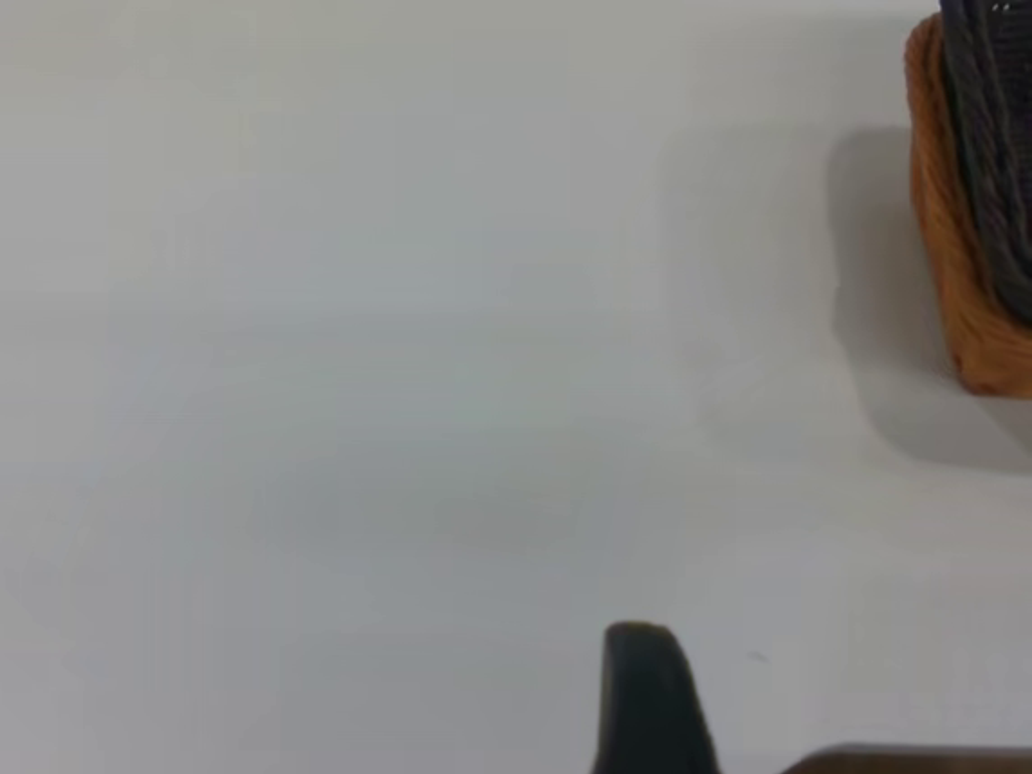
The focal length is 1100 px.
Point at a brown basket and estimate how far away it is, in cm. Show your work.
Pixel: (989, 343)
Edges: (905, 52), (1005, 393)
Apparent size = √((1005 − 905)² + (393 − 52)²) = 355 px
Real size ≈ 16.8 cm
Depth = focal length × real size / apparent size = 1100 × 16.8 / 355 = 52.1 cm
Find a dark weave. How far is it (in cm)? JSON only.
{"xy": [985, 35], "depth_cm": 46.7}
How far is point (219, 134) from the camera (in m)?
0.607
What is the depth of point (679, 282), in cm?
56.6
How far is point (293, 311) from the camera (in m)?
0.559
